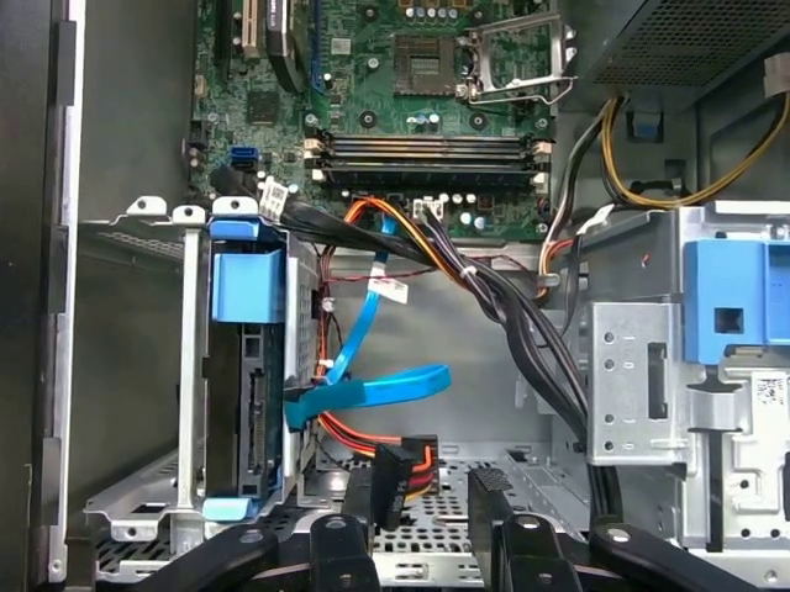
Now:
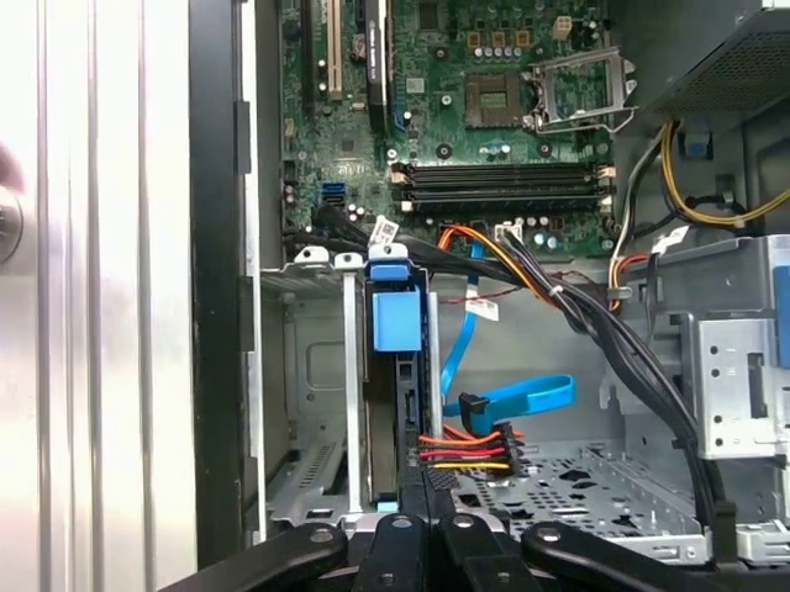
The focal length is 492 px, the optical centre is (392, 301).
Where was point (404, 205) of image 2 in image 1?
[315, 173]
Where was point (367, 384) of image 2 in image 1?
[207, 359]
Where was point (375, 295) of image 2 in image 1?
[218, 255]
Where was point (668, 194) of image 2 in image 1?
[606, 174]
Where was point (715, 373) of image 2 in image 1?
[608, 364]
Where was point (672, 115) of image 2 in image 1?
[616, 89]
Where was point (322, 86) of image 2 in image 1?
[236, 41]
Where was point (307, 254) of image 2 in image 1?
[142, 205]
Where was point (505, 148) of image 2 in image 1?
[434, 118]
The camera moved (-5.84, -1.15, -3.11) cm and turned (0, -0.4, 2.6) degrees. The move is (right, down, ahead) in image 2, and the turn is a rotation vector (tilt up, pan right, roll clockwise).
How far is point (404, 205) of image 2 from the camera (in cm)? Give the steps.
Match in image 1: (315, 173)
Lens distortion: small
With the camera's turn undone = (315, 173) rotated by (0, 0.4, -2.6) degrees = (313, 177)
Disparity in x = 313 - 404 = -91 px
Pixels from centre = 313 - 392 = -79 px
Depth = (focal length * move right - pixels from centre * move ahead) / disparity = (492 * (-5.84) - (-79) * (-3.11)) / (-91) = (-2873.28 - 245.69) / (-91) = -3118.97 / (-91) = 34.3 cm
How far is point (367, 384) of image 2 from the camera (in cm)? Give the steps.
Match in image 1: (207, 359)
Lens distortion: small
With the camera's turn undone = (207, 359) rotated by (0, 0.4, -2.6) degrees = (214, 367)
Disparity in x = 214 - 367 = -153 px
Pixels from centre = 214 - 392 = -178 px
Depth = (focal length * move right - pixels from centre * move ahead) / disparity = (492 * (-5.84) - (-178) * (-3.11)) / (-153) = (-2873.28 - 553.58) / (-153) = -3426.86 / (-153) = 22.4 cm
